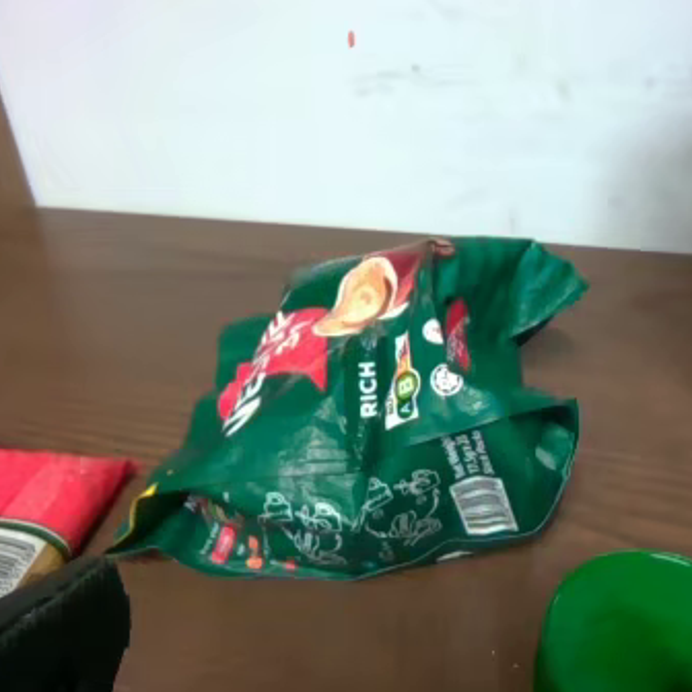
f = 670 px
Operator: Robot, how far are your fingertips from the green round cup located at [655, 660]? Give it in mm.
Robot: The green round cup located at [655, 660] is 113 millimetres away.
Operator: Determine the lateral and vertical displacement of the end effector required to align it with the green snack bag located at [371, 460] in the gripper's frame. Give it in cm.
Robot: The sideways and vertical offset from the gripper's axis to the green snack bag located at [371, 460] is 3.0 centimetres to the left and 8.4 centimetres down.
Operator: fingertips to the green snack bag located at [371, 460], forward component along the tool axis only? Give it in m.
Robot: That'd be 0.156 metres.
